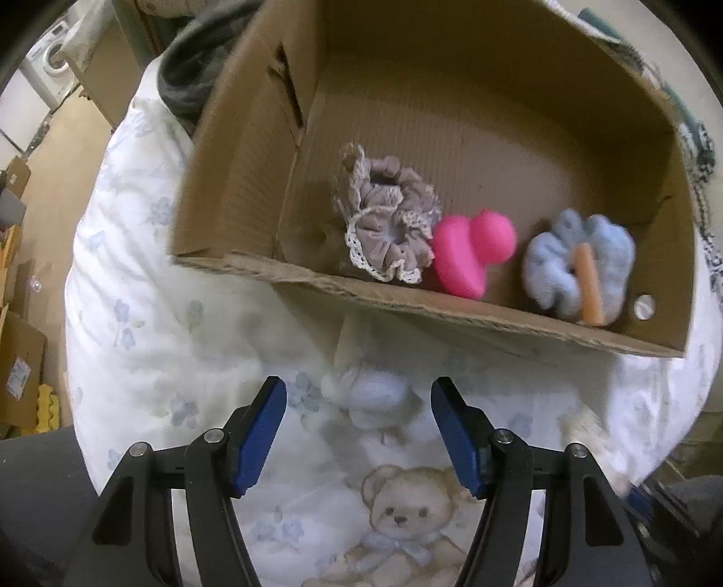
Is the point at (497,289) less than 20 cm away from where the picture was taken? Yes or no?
yes
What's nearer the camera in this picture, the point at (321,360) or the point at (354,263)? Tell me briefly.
Pretty sure it's the point at (354,263).
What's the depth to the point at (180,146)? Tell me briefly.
Estimated at 15.2 cm.
